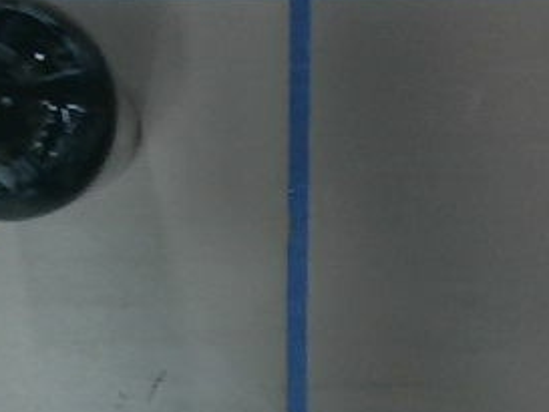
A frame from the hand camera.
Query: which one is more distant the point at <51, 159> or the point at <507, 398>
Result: point at <507, 398>
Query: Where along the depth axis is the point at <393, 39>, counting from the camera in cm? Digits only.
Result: 45.0
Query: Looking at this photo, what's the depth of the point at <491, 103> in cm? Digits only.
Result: 45.5
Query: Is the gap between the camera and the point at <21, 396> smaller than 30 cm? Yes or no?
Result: No
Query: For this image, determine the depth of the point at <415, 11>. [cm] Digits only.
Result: 45.1
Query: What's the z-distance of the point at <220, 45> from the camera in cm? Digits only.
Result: 44.4
